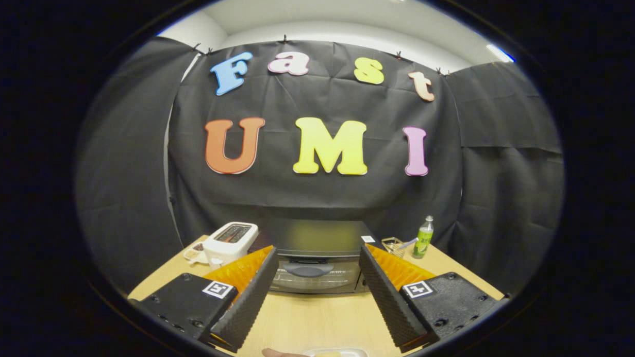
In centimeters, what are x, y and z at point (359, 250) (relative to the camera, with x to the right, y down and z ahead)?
(9.1, 17.7, 32.5)

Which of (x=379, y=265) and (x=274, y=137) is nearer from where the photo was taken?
(x=379, y=265)

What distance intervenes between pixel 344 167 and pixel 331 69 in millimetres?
659

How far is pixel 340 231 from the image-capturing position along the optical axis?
438 millimetres

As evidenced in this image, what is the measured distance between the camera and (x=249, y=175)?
0.69m

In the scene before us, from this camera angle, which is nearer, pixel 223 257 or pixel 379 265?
pixel 379 265

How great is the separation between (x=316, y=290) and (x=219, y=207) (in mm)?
578

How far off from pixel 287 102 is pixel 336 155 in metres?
0.39

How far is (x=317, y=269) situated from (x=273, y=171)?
514mm

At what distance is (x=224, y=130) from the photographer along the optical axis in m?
0.69

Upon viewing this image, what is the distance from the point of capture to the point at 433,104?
0.78 meters

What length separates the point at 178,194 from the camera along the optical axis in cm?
65.0

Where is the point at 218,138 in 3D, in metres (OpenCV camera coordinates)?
(-0.466, -0.225, 0.682)

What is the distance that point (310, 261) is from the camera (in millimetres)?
299

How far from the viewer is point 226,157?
2.233 feet

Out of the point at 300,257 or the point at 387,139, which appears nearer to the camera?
the point at 300,257

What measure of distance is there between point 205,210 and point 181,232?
10.27 inches

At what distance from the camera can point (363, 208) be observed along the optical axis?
71.3cm

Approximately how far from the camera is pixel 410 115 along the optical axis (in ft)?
2.56

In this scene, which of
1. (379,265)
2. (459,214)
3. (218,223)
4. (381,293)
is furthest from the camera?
(459,214)

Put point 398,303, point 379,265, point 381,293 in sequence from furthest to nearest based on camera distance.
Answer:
point 379,265, point 381,293, point 398,303

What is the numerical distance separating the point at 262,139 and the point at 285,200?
1.077ft

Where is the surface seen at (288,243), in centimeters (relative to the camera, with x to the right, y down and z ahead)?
(-6.7, 16.9, 35.1)
